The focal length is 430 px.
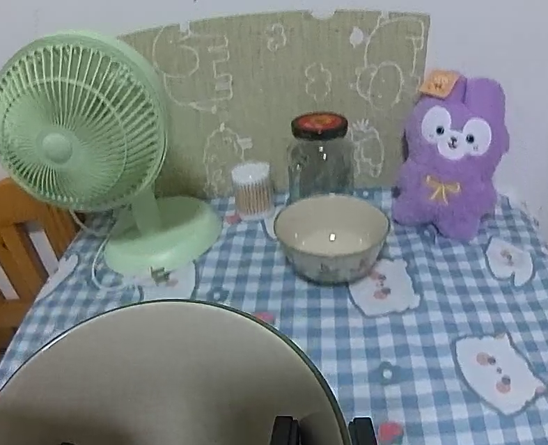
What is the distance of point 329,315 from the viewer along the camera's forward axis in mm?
438

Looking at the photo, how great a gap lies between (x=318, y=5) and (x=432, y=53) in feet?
0.529

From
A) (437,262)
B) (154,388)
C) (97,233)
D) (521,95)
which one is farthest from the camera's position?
(97,233)

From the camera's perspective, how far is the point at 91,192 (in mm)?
433

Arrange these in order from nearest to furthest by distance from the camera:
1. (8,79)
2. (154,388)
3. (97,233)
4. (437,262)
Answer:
(154,388), (8,79), (437,262), (97,233)

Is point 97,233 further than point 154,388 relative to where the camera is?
Yes

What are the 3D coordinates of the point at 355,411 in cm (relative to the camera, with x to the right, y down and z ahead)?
(6.9, 16.1, 33.8)

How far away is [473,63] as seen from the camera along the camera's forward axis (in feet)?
1.720

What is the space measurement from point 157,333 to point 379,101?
513mm

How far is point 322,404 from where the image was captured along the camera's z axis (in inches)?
4.07

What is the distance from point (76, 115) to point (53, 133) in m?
0.033

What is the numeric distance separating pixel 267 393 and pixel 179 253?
43.4 cm

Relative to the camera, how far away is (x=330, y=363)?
0.386 m

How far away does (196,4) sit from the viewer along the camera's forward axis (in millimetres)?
516

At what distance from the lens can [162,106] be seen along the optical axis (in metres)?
0.402

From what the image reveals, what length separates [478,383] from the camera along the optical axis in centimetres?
34.2

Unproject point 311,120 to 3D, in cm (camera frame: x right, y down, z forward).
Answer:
(4.5, -13.2, 53.9)

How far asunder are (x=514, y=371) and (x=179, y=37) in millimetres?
570

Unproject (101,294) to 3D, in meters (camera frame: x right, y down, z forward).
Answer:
(-0.220, 0.081, 0.510)

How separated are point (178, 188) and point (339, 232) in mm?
293

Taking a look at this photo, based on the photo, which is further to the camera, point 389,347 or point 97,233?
point 97,233

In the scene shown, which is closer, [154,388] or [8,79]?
[154,388]

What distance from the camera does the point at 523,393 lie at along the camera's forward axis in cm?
32.6
